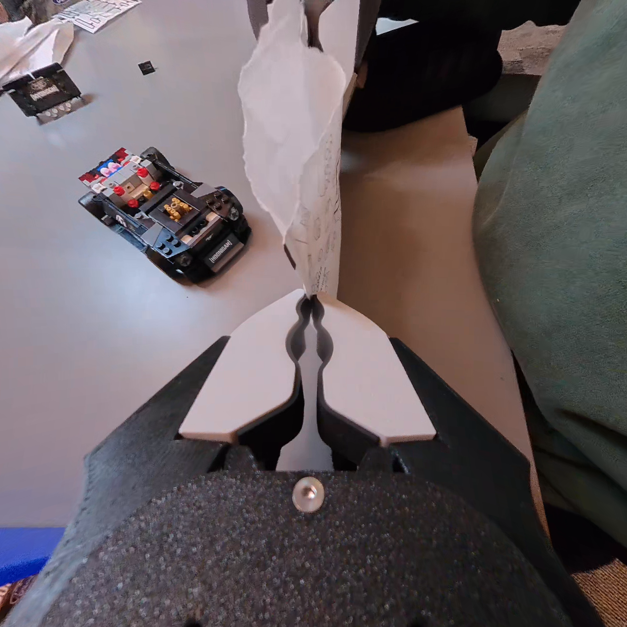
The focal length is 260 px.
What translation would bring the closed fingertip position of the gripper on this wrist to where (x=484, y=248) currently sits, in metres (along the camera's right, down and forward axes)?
(0.117, -0.035, 0.035)

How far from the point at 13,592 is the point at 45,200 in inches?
11.76

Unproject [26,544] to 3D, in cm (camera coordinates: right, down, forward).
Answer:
(-13.6, 11.0, 12.5)

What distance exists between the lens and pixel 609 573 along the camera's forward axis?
0.643m

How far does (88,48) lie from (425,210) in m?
0.533

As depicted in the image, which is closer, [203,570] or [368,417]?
[203,570]

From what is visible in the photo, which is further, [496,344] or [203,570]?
[496,344]

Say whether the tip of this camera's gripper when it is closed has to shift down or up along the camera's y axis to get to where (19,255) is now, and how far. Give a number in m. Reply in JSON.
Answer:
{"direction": "up", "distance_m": 0.041}

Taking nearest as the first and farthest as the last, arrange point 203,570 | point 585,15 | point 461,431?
point 203,570 < point 461,431 < point 585,15

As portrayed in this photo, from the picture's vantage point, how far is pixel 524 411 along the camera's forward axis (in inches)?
6.25

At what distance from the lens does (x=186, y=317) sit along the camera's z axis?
193 millimetres

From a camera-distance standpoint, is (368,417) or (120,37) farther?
(120,37)

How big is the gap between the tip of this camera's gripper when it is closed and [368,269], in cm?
7.1

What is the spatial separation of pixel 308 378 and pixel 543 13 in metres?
0.392

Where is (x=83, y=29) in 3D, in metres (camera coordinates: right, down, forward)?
(-0.353, -0.435, 0.403)

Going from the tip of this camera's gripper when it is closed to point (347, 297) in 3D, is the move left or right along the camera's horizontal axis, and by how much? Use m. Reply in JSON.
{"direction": "right", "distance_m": 0.026}

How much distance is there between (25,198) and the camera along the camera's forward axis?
0.260m

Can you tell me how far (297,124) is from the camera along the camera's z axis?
0.325 feet

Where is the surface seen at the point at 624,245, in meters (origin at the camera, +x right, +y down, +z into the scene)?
(0.119, -0.026, 0.101)

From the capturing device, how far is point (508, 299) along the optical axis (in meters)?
0.154

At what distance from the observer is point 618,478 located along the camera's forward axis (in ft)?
0.389

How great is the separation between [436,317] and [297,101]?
145 mm

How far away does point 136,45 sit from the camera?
14.51 inches

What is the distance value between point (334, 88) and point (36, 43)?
54.5cm

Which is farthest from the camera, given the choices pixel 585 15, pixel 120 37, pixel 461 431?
pixel 120 37

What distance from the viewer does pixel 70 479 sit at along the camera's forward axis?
155 mm

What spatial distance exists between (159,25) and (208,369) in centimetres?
57.0
